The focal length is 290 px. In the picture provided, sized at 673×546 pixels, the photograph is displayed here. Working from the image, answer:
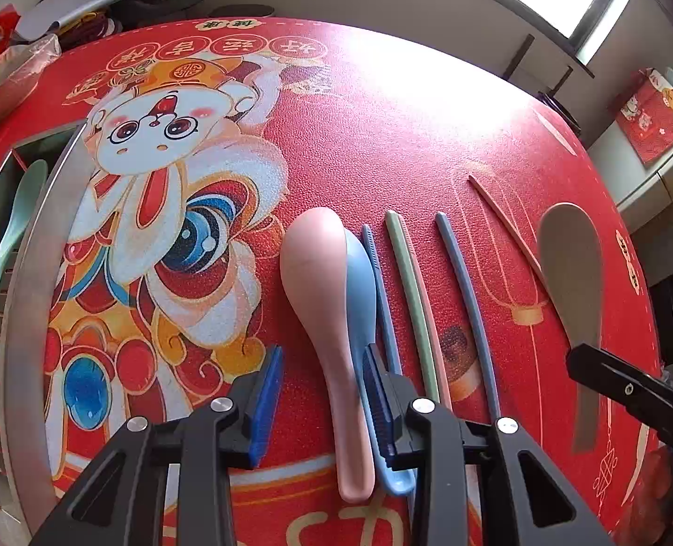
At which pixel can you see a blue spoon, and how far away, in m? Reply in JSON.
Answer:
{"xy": [363, 275], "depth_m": 0.135}

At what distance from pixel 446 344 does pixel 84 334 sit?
20.1 centimetres

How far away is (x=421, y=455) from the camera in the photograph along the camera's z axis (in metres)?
0.065

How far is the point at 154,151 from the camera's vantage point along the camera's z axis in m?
0.162

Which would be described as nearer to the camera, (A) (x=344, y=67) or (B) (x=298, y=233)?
(B) (x=298, y=233)

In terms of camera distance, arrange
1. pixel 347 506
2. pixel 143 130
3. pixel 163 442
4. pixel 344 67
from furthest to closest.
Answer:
pixel 344 67
pixel 143 130
pixel 347 506
pixel 163 442

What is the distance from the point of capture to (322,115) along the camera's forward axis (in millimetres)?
210

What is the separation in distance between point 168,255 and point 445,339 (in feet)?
0.529

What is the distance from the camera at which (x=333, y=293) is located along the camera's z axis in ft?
0.414

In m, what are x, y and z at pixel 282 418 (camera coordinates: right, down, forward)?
(-0.024, 0.067, 0.119)

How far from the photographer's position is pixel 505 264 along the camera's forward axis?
0.190m

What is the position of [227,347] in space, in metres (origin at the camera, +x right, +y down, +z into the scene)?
(-0.051, 0.035, 0.127)

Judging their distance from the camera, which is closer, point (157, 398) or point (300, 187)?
point (157, 398)

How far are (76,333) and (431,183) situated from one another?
254 millimetres

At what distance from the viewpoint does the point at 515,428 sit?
0.063 metres

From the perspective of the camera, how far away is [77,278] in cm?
11.7

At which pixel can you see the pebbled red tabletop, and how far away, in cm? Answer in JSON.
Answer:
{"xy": [370, 121], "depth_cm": 22.0}

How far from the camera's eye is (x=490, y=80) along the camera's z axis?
37.7cm

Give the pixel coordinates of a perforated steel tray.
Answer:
(19, 303)

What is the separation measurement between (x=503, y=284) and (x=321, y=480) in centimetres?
17.0

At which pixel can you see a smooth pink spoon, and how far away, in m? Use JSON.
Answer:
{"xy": [324, 303], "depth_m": 0.126}
